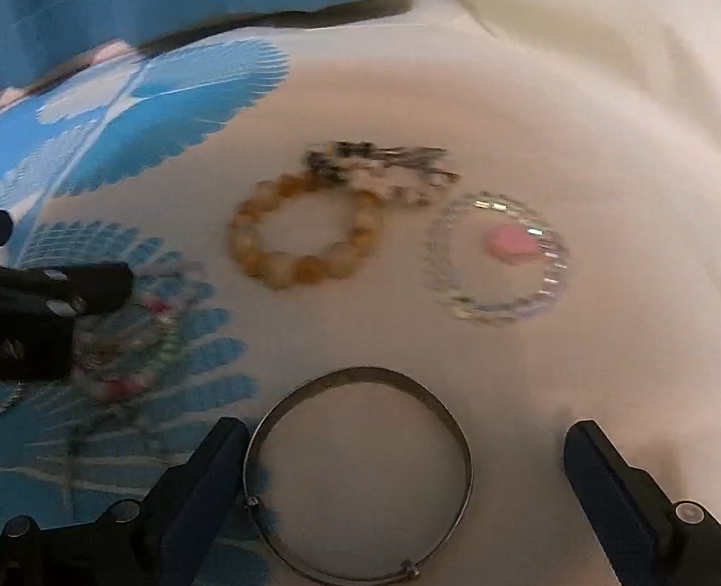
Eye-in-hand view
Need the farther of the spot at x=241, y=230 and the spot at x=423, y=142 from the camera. The spot at x=423, y=142 is the more distant one.
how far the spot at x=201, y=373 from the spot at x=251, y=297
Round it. 3 cm or so.
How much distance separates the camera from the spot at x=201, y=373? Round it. 13 cm, roughly.
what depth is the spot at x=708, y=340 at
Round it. The spot at x=708, y=340 sits about 12 cm away.
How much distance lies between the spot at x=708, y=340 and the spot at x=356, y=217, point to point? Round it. It's about 15 cm.
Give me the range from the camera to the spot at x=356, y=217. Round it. Looks like 17 cm.
